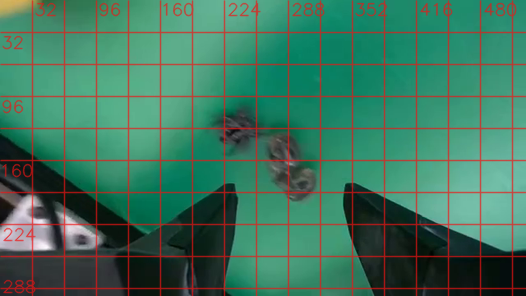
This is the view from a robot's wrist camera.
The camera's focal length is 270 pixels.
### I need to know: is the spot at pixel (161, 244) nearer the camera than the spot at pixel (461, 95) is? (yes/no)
yes

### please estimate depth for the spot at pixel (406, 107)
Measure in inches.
5.4

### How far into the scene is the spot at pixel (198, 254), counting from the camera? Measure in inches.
2.5

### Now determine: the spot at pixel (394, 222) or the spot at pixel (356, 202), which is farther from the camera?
spot at pixel (356, 202)

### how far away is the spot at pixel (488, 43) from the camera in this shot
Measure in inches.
4.9

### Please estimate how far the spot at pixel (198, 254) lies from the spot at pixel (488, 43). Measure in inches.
6.1

